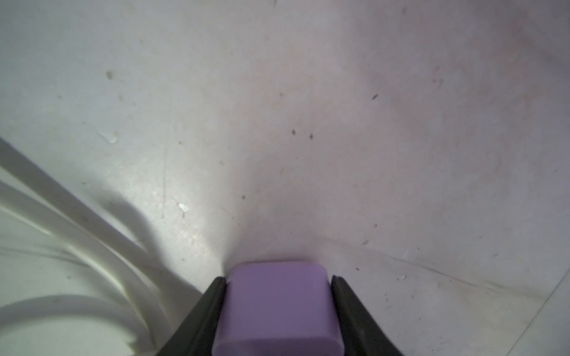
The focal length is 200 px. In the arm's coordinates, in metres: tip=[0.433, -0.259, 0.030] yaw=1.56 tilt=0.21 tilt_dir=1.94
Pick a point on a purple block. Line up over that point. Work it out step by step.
Purple block: at (278, 316)
Where the gripper would land: (281, 288)
Gap right in the picture ≈ -0.005 m
Gap up in the picture ≈ 0.009 m (measured in the arm's xy plane; from this camera angle, the point appears below the landing spot)
Picture right, in the arm's axes = (cos(yaw), sin(yaw)) = (cos(1.56), sin(1.56)) = (0.011, 1.000)
Picture up, in the arm's axes = (-sin(yaw), cos(yaw)) = (-1.000, 0.011)
Move = gap right × picture right + gap up × picture up = -0.005 × (0.011, 1.000) + 0.009 × (-1.000, 0.011) = (-0.009, -0.005) m
Goal = tip + move = (0.433, -0.259) + (-0.009, -0.005) = (0.424, -0.264) m
Distance to move = √((-0.009)² + (-0.005)²) = 0.010 m
Lined up already (within 0.02 m)? 0.010 < 0.02, so yes
